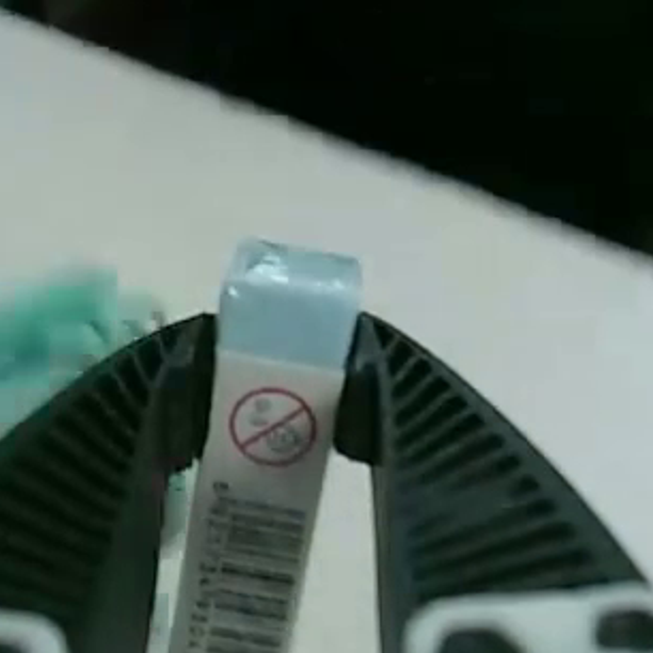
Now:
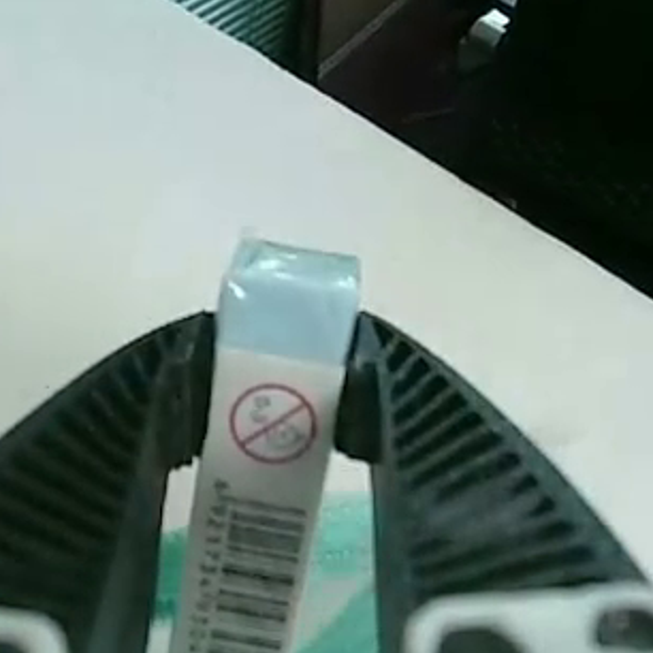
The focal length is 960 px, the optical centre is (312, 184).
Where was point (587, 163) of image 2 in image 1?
[292, 44]
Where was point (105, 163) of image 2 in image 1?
out of view
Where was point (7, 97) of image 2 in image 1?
out of view
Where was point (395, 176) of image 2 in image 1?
[87, 81]
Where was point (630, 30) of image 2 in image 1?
out of view
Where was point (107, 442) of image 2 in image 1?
on the gripper
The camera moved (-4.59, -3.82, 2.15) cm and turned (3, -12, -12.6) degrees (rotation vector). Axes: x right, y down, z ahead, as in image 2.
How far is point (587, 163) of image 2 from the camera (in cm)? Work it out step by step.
Match in image 1: (292, 44)
Lens distortion: small
Corrected for the turn = (292, 44) rotated by (-3, 12, 12.6) degrees = (519, 114)
Disparity in x = 519 − 587 = -68 px
Pixels from centre = 519 − 312 = 207 px
Depth = (focal length × move right − pixels from centre × move ahead) / disparity = (960 × (-4.59) − 207 × 2.15) / (-68) = (-4406.4 − 445.05) / (-68) = -4851.45 / (-68) = 71.3 cm
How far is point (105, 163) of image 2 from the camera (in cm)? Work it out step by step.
Match in image 1: out of view, so can't triangulate
Depth ≈ 49.8 cm
